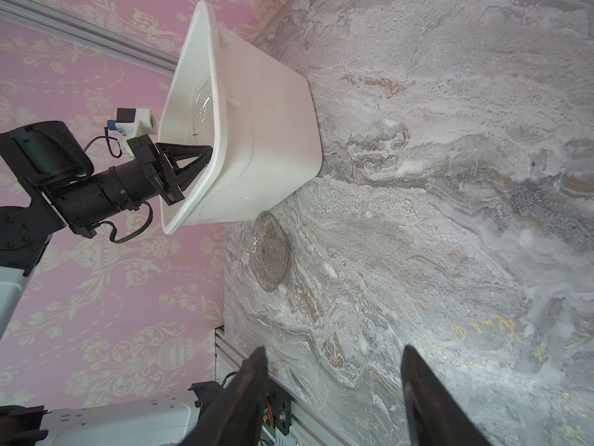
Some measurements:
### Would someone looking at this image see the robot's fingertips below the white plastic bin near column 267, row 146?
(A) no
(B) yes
(B)

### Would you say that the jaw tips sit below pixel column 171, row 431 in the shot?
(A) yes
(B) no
(B)

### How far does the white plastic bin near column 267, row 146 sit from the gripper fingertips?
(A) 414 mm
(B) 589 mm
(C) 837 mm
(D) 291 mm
(D)

